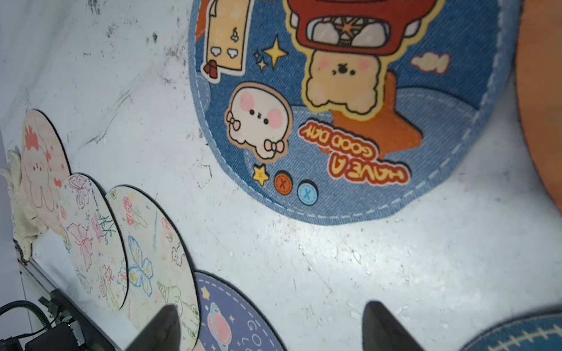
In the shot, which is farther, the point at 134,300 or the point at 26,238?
the point at 26,238

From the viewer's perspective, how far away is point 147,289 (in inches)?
12.10

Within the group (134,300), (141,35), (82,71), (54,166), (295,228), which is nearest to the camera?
(295,228)

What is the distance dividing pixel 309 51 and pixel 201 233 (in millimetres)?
164

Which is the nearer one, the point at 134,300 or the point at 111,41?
the point at 111,41

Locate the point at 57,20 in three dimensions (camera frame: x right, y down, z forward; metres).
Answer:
(-0.256, -0.166, 0.304)

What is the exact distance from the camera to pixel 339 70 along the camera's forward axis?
0.15m

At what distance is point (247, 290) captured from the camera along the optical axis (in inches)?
8.87

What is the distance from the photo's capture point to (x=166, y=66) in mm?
223

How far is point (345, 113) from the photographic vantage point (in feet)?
0.50

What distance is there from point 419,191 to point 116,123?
0.911ft

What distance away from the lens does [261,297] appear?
0.22 meters

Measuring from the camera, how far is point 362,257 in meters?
0.17

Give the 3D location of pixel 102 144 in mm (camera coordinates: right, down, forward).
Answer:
(-197, -32, 303)

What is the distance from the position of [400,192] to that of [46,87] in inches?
17.28

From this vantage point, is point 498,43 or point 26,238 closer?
point 498,43

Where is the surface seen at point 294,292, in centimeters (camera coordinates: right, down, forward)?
(0.9, 7.4, 20.0)

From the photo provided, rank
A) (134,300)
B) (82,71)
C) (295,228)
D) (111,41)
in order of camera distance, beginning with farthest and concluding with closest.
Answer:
(134,300), (82,71), (111,41), (295,228)

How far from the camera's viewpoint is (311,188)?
17.3 centimetres

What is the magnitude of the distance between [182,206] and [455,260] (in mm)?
201

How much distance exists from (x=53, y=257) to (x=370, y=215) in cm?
55.1

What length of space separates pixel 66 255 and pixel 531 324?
0.54m

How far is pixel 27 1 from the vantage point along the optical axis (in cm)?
33.6
